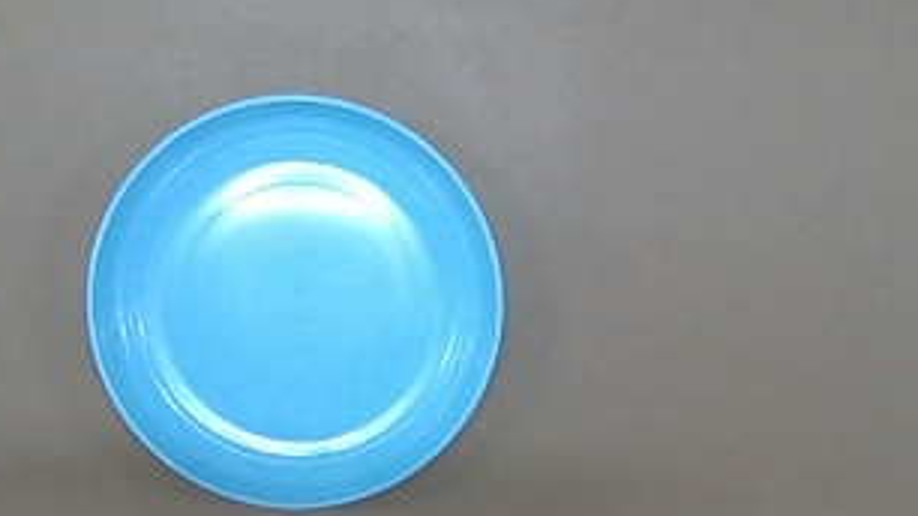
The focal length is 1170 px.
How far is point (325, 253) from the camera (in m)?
0.568
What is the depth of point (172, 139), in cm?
54.3
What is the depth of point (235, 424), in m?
0.574
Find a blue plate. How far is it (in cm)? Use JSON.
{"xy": [292, 262], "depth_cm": 56.8}
